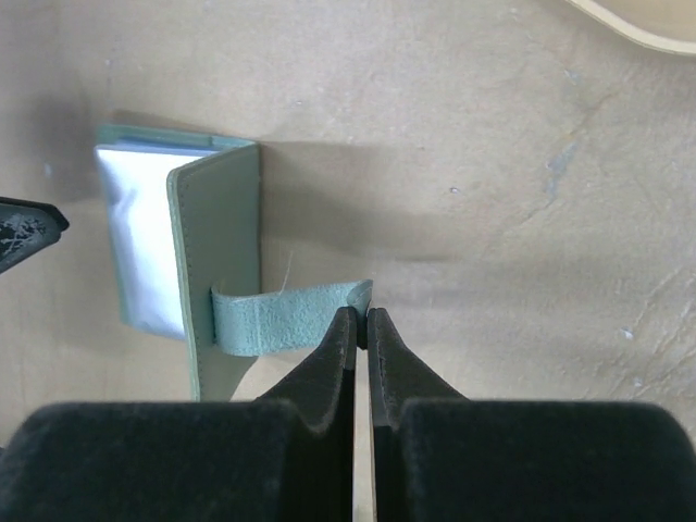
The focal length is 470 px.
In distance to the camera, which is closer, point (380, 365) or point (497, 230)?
point (380, 365)

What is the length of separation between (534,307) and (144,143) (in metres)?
0.190

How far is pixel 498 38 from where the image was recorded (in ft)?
0.501

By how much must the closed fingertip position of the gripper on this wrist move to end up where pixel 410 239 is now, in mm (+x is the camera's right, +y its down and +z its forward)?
(20, -26, 37)

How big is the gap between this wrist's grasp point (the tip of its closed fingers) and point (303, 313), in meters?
0.021

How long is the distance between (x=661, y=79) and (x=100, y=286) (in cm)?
28.0

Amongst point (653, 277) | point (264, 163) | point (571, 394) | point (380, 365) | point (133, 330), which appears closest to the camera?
point (380, 365)

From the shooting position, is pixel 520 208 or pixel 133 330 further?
pixel 133 330

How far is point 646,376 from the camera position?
163mm

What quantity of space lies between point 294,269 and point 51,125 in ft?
0.509

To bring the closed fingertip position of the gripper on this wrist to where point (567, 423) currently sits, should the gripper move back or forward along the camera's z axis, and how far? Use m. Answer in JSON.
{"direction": "back", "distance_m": 0.117}

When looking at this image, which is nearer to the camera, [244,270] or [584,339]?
[584,339]

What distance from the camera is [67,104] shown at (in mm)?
243

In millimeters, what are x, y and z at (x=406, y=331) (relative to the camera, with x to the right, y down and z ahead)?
(25, 30, 199)

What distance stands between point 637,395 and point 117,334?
26.6cm

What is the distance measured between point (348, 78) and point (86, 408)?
0.165m

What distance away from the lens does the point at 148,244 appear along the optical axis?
218mm

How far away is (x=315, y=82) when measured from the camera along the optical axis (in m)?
0.184

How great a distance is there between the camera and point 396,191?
0.600 feet

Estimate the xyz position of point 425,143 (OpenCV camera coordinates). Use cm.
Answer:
(2.9, -4.3, 17.3)

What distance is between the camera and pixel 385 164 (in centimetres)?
18.2

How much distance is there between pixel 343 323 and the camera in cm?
12.7

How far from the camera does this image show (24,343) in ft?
1.069

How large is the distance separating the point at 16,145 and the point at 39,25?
0.069 meters

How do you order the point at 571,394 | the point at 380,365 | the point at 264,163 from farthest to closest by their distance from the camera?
the point at 264,163 > the point at 571,394 > the point at 380,365

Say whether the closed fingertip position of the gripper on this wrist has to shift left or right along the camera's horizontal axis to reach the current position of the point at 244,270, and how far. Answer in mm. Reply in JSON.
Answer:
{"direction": "left", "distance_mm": 49}

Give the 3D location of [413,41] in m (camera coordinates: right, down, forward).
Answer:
(0.023, -0.076, 0.164)
